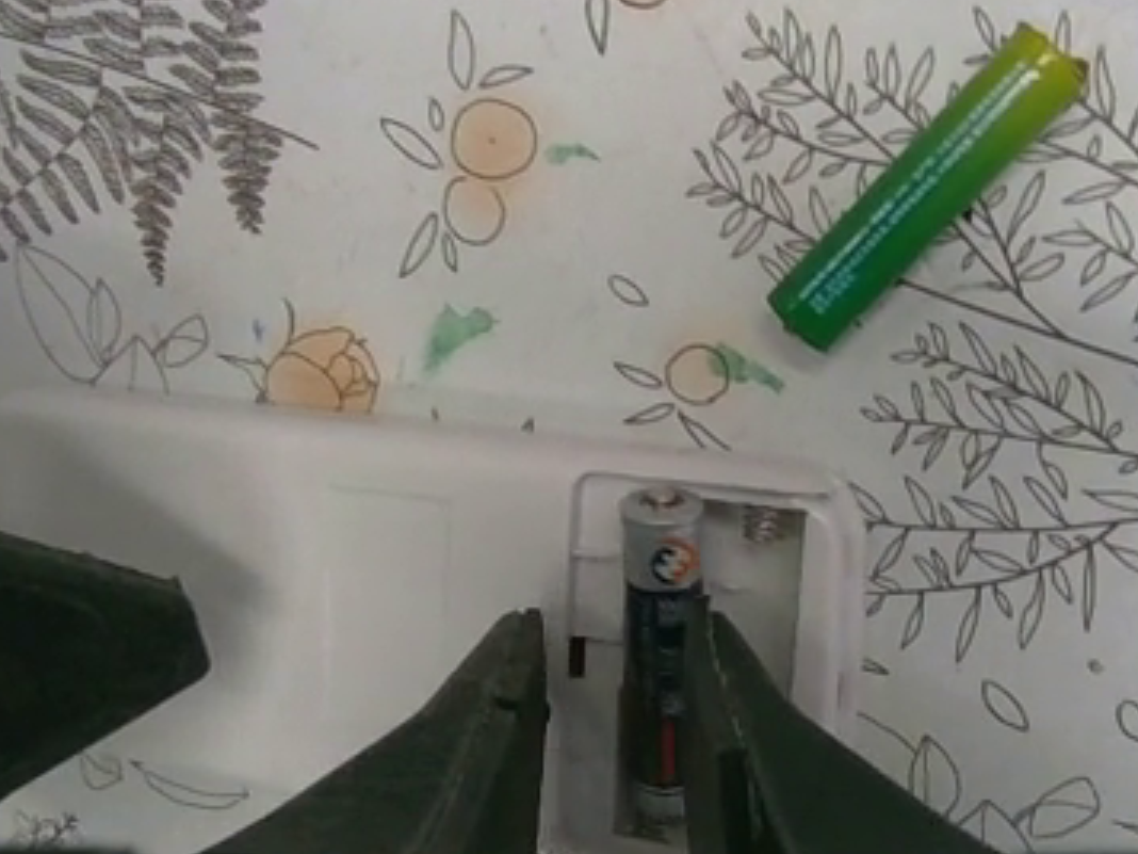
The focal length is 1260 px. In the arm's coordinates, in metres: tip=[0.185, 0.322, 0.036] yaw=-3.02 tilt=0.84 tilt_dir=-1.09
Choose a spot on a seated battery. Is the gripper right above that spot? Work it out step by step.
Seated battery: pixel (656, 615)
Where the gripper would land: (627, 634)
Error right in the image ≈ 0.004 m
Error up in the image ≈ 0.002 m
Image right, in the arm's axes = (cos(yaw), sin(yaw)) = (cos(-3.02), sin(-3.02)) = (-0.993, -0.121)
Image up, in the arm's axes = (-sin(yaw), cos(yaw)) = (0.121, -0.993)
Move = error right · image right + error up · image up = 0.004 · (-0.993, -0.121) + 0.002 · (0.121, -0.993) = (-0.004, -0.002) m
New position = tip + move = (0.185, 0.322) + (-0.004, -0.002) = (0.181, 0.320) m
Length of the move = √((-0.004)² + (-0.002)²) = 0.004 m
Lined up (within 0.02 m)? 0.004 < 0.02, so yes
